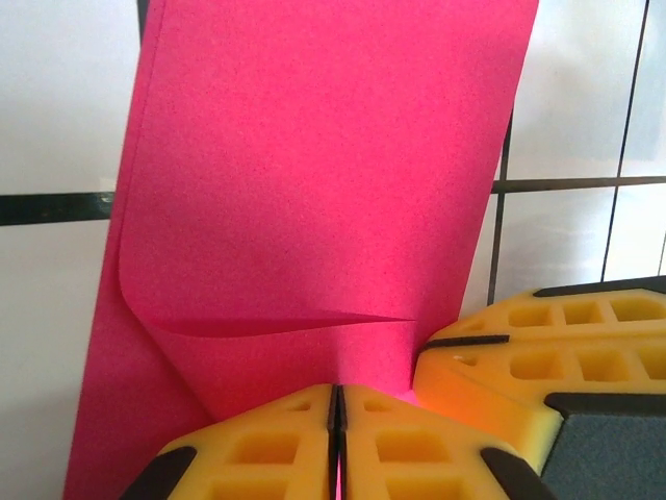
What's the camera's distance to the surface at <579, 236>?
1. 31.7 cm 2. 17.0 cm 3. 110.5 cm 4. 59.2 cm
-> 2
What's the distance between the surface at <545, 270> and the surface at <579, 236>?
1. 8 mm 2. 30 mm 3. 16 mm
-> 2
